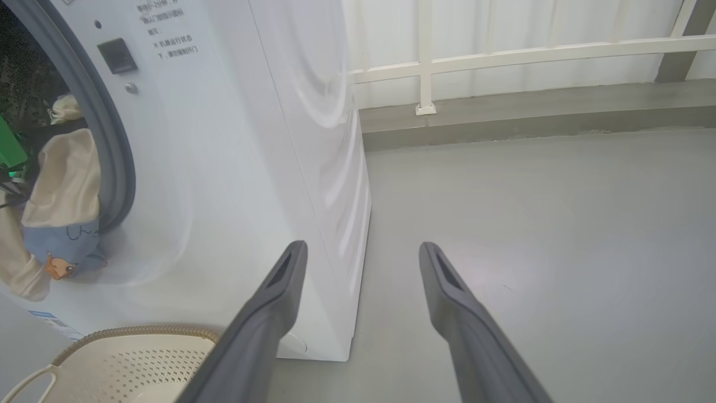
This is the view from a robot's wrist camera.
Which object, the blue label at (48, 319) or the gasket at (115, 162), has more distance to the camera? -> the blue label
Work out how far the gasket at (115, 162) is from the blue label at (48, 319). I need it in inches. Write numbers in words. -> twenty inches
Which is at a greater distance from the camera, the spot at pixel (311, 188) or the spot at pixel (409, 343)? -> the spot at pixel (409, 343)
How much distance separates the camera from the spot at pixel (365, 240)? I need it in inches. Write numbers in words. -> twenty-seven inches
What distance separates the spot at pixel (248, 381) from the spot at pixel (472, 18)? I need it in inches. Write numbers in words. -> forty-seven inches
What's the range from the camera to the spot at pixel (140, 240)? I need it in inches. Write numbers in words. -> fourteen inches
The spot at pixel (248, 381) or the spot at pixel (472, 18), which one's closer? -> the spot at pixel (248, 381)
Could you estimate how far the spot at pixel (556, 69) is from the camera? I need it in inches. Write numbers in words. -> forty-three inches
